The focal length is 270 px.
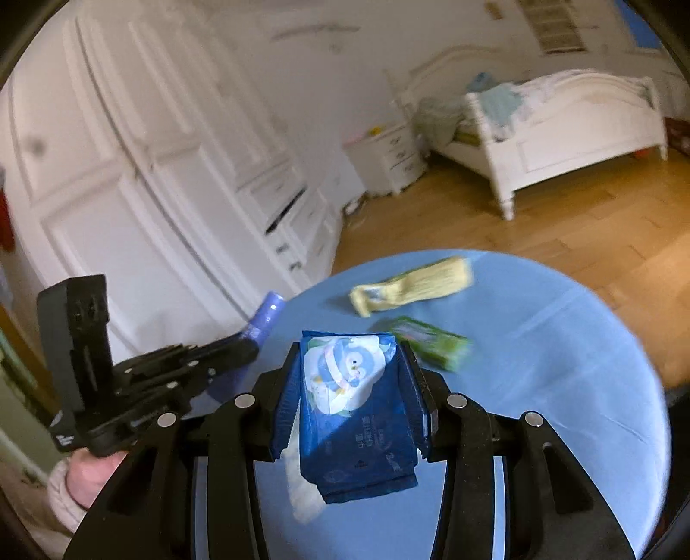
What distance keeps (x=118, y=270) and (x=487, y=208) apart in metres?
1.84

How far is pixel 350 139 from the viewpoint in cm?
251.7

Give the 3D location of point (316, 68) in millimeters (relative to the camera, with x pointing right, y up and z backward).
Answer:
(-313, 2316, -2114)

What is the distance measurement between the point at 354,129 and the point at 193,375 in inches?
116.49

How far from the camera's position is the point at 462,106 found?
4.558 ft

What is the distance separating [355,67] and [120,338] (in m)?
3.28

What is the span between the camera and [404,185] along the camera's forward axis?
2.47 meters

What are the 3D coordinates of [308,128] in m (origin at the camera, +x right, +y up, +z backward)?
(-0.368, 1.570, -2.292)

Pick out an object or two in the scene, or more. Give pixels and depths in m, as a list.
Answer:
- dark blue penguin-printed pouch [354, 405]: 0.114 m
- white tissue [301, 486]: 0.193 m
- green rectangular packet [431, 342]: 0.232 m

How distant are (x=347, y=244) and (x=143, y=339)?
5.703 ft

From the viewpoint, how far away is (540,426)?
62 millimetres

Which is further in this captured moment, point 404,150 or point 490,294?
point 404,150

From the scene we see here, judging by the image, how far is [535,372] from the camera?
0.17 meters

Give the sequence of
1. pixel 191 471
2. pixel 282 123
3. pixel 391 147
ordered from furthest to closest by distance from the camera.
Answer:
pixel 391 147 > pixel 282 123 > pixel 191 471

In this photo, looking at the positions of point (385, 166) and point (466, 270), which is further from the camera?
point (385, 166)

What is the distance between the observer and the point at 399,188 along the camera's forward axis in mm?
2456

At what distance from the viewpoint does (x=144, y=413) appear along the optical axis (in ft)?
0.34

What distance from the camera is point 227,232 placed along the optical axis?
3.055 ft
